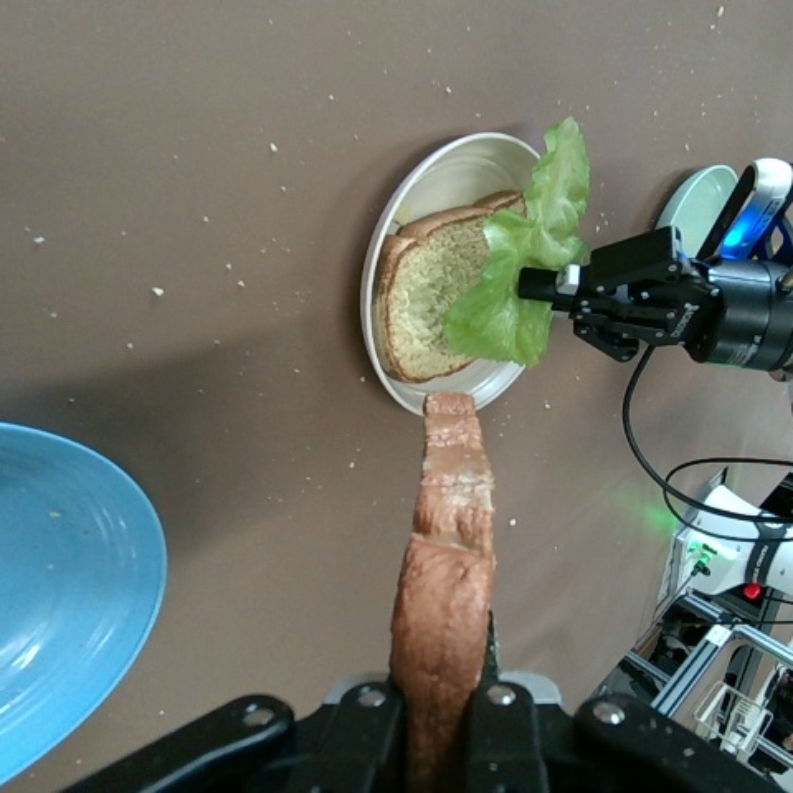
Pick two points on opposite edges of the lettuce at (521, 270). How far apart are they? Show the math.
Real size ≈ 15.4 cm
Edge pixels: (484, 357), (581, 137)
Apparent size = √((581 − 484)² + (357 − 137)²) = 240 px
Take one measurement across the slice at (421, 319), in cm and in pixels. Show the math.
Real size ≈ 12.0 cm
Edge pixels: (401, 380), (460, 208)
Apparent size = √((460 − 401)² + (380 − 208)²) = 182 px
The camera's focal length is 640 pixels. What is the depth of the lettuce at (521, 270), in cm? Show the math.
Depth = focal length × real size ÷ apparent size = 640 × 15.4 ÷ 240 = 41.1 cm
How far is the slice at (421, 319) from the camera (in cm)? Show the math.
Depth = focal length × real size ÷ apparent size = 640 × 12.0 ÷ 182 = 42.2 cm
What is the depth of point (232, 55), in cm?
29.5
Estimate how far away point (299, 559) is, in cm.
44.7
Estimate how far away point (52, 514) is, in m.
0.300
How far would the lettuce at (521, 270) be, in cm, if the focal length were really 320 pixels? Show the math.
Depth = focal length × real size ÷ apparent size = 320 × 15.4 ÷ 240 = 20.5 cm
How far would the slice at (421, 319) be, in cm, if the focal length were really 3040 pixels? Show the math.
Depth = focal length × real size ÷ apparent size = 3040 × 12.0 ÷ 182 = 200.4 cm
